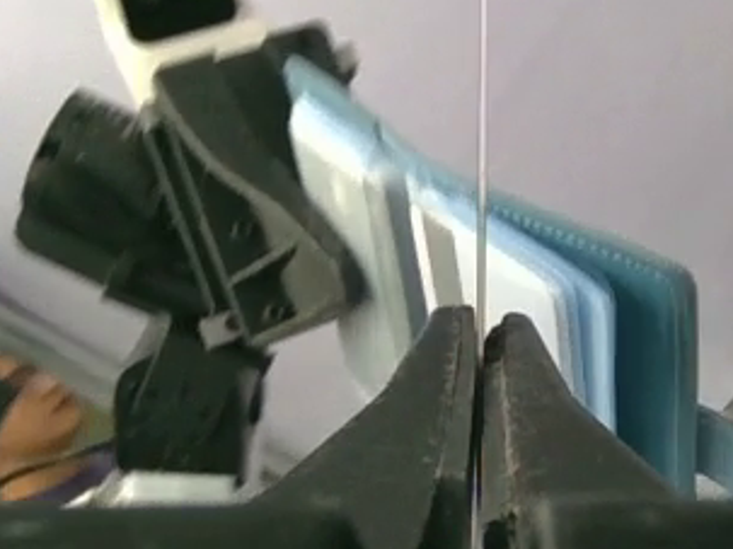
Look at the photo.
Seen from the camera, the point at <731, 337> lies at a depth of 831mm.
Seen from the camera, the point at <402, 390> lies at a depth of 110mm.
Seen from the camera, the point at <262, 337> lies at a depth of 344mm.
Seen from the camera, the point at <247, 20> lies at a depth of 391mm.
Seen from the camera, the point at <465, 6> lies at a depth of 725mm.
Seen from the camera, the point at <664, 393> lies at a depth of 202mm.
